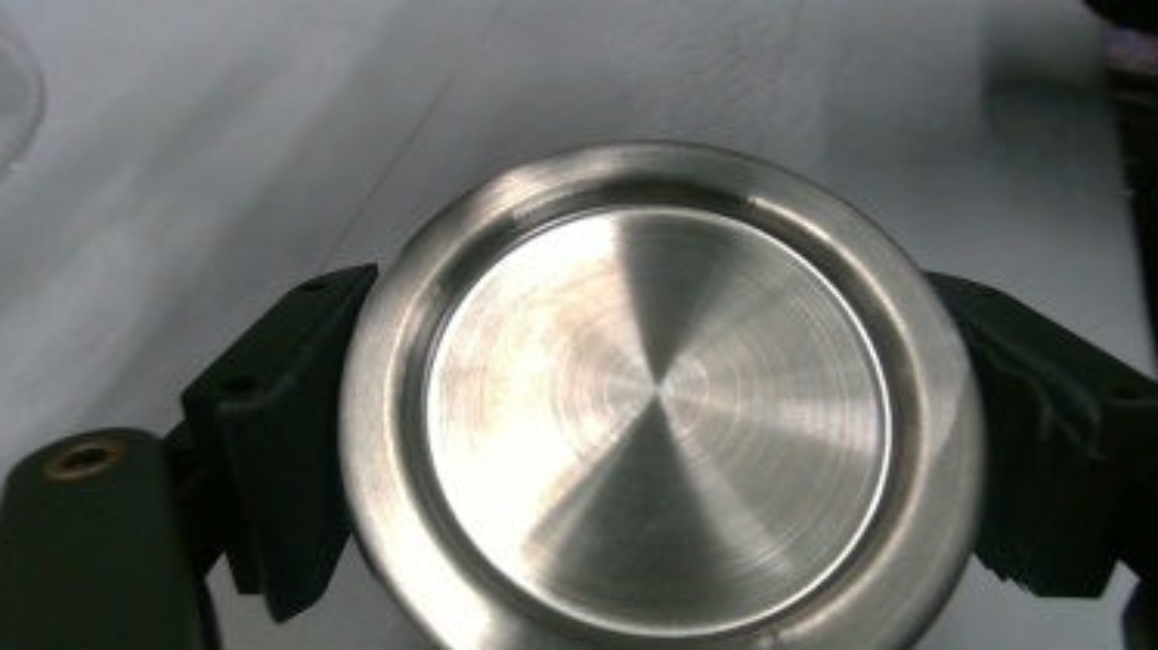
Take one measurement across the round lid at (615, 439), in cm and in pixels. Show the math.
Real size ≈ 7.0 cm
Endpoints: (342, 439), (979, 439)
Size in the image = 979 - 342 = 637 px
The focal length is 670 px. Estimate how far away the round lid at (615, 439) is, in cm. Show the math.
Depth = focal length * real size / size in the image = 670 * 7.0 / 637 = 7.4 cm
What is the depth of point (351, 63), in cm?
19.6
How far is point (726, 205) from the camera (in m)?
0.09
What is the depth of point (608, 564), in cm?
7.0
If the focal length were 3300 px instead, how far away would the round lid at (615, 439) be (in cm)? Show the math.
Depth = focal length * real size / size in the image = 3300 * 7.0 / 637 = 36.3 cm
